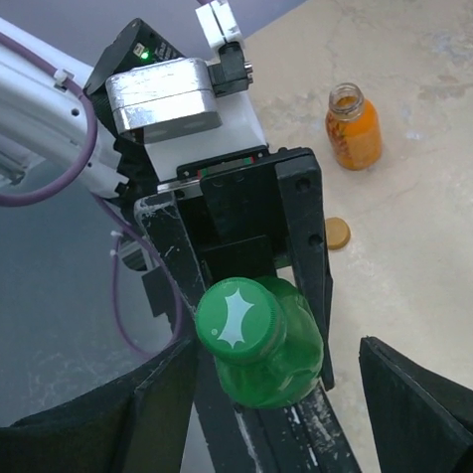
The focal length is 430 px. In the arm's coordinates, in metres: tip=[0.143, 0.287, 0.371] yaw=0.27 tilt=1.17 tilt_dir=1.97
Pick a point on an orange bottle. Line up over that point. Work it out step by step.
Orange bottle: pixel (352, 114)
Spot straight below the gripper: (281, 347)
Error right in the picture ≈ 0.009 m
Error up in the picture ≈ 0.296 m
Picture right, in the arm's axes = (cos(yaw), sin(yaw)) = (cos(0.27), sin(0.27)) = (0.964, 0.267)
Picture up, in the arm's axes = (-sin(yaw), cos(yaw)) = (-0.267, 0.964)
Move = error right × picture right + error up × picture up = 0.009 × (0.964, 0.267) + 0.296 × (-0.267, 0.964) = (-0.070, 0.288) m
New position = tip + move = (0.143, 0.287) + (-0.070, 0.288) = (0.073, 0.575) m
Length of the move = √((-0.070)² + 0.288²) = 0.296 m
Lined up before moving (within 0.02 m)? 0.296 ≥ 0.02, so no
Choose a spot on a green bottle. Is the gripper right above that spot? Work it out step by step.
Green bottle: pixel (254, 323)
Spot straight below the gripper: (281, 347)
Error right in the picture ≈ -0.008 m
Error up in the picture ≈ 0.007 m
Picture right, in the arm's axes = (cos(yaw), sin(yaw)) = (cos(0.27), sin(0.27)) = (0.964, 0.267)
Picture up, in the arm's axes = (-sin(yaw), cos(yaw)) = (-0.267, 0.964)
Move = error right × picture right + error up × picture up = -0.008 × (0.964, 0.267) + 0.007 × (-0.267, 0.964) = (-0.010, 0.005) m
New position = tip + move = (0.143, 0.287) + (-0.010, 0.005) = (0.133, 0.292) m
Length of the move = √((-0.010)² + 0.005²) = 0.011 m
Lined up (within 0.02 m)? 0.011 < 0.02, so yes
